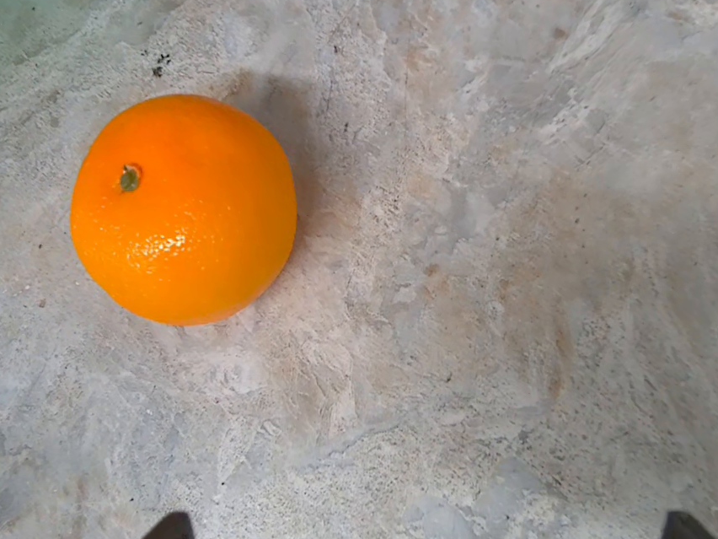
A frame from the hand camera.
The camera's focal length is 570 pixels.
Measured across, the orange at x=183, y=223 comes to seven centimetres.
